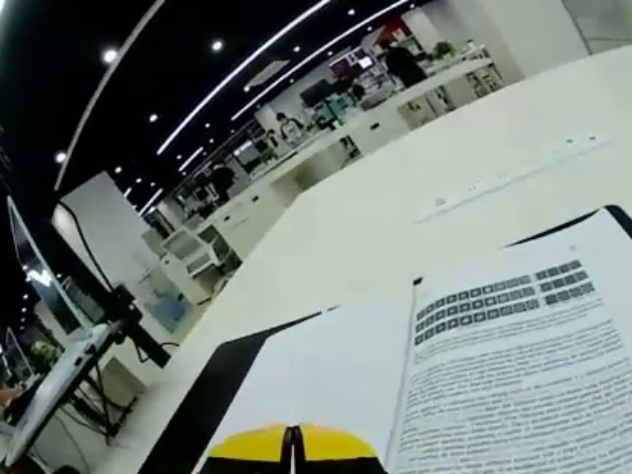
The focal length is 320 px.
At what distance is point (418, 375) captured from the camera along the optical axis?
17.5 centimetres

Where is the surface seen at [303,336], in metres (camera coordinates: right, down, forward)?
(-0.011, 0.097, 0.307)

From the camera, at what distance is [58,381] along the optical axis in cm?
31.0

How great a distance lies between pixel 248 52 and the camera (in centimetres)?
456.5

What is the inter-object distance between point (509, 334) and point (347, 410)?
0.11 metres

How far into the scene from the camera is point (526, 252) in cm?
20.3

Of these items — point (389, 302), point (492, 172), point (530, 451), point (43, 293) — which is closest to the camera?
point (530, 451)

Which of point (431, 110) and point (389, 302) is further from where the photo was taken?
point (431, 110)

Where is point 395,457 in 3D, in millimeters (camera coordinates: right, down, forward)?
(44, 110, 133)

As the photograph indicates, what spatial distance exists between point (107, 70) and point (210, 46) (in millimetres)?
1931

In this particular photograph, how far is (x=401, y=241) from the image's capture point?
362mm

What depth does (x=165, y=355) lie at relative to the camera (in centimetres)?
56.5

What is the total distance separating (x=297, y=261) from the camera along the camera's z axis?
522 millimetres

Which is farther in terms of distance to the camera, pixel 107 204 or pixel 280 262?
pixel 107 204

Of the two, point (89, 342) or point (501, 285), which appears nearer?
point (501, 285)

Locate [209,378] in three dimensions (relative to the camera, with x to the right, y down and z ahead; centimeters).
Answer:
(-12.9, 17.1, 34.9)

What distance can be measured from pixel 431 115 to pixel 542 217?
174.35 inches

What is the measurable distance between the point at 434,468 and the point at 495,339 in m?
0.08

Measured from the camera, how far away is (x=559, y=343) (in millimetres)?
128

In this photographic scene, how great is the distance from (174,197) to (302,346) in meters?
5.65

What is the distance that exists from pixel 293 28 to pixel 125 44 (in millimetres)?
3024

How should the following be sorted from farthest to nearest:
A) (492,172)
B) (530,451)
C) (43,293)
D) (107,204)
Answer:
(107,204) > (43,293) > (492,172) > (530,451)

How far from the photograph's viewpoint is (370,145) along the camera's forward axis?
2193 millimetres
